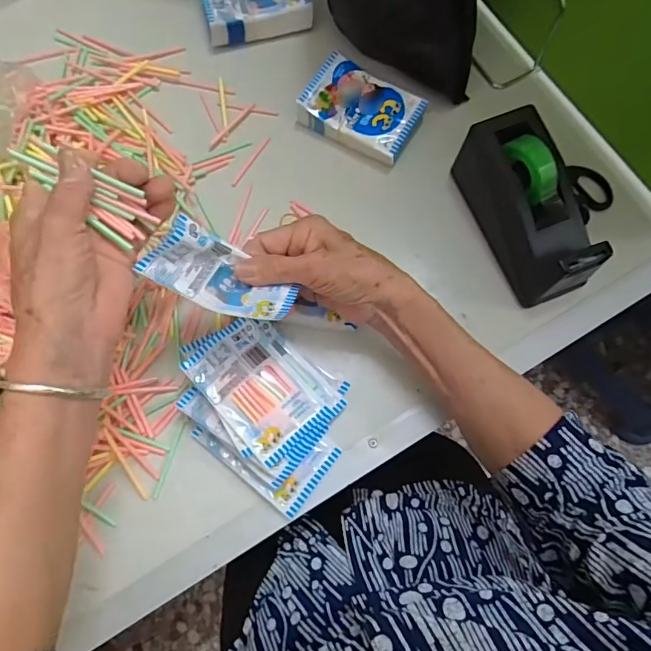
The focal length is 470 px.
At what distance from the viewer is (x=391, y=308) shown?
34.7cm

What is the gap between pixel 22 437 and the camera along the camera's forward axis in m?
0.25

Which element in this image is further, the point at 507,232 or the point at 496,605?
the point at 507,232

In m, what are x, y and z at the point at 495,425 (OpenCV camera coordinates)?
(0.121, 0.071, 0.339)

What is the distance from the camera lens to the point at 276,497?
371 mm

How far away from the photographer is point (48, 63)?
0.48m

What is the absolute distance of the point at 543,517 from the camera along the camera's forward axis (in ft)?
1.10

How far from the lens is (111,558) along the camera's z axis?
36.6 centimetres

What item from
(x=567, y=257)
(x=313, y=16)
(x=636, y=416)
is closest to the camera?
(x=567, y=257)

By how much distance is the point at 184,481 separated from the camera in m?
0.38

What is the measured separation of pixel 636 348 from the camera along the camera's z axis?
3.611 feet

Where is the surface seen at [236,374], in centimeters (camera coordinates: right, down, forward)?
(-7.0, 3.8, 37.0)

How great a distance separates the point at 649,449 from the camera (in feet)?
3.37

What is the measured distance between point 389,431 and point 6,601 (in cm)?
26.8

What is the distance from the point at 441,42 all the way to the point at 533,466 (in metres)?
0.36

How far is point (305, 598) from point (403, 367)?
0.20 metres

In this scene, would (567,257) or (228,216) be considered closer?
(567,257)

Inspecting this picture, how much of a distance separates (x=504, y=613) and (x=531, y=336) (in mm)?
227

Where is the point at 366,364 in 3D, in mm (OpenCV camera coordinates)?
(35, 34, 413)

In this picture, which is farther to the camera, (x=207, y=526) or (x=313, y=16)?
(x=313, y=16)

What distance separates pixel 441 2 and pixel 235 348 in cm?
33.3

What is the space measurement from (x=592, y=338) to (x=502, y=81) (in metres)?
0.81

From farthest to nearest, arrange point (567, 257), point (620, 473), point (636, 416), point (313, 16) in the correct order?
point (636, 416)
point (313, 16)
point (567, 257)
point (620, 473)
